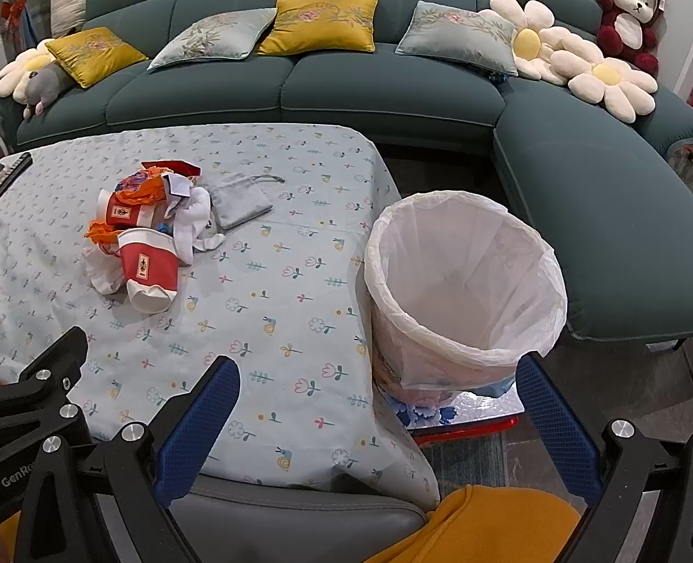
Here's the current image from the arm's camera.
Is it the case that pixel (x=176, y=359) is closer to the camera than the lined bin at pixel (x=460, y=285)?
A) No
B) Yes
B

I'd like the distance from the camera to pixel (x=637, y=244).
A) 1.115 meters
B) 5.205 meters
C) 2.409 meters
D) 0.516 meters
D

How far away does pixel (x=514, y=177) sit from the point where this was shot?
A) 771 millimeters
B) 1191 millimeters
A

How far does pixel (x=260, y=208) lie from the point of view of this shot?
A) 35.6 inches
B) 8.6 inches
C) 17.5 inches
C

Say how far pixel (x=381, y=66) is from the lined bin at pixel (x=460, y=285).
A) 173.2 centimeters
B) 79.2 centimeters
B

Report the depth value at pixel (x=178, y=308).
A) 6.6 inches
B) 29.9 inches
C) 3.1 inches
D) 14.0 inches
D

